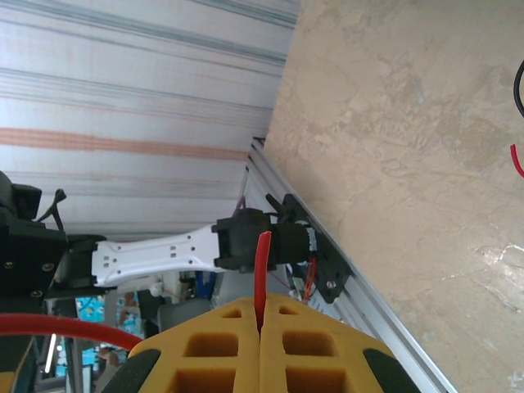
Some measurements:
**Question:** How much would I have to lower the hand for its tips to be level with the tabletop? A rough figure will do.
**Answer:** 10 inches

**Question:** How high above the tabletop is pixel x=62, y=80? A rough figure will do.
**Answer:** 15 inches

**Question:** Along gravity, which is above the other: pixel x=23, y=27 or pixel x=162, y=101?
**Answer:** Pixel x=23, y=27

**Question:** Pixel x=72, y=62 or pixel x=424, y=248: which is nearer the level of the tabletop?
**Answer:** Pixel x=424, y=248

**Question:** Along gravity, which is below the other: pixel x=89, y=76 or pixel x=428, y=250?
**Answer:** Pixel x=428, y=250

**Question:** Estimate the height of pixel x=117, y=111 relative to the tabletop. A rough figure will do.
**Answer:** 11 inches

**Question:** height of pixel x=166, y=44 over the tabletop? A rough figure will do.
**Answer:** 8 inches

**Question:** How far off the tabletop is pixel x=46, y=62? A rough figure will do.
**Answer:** 16 inches

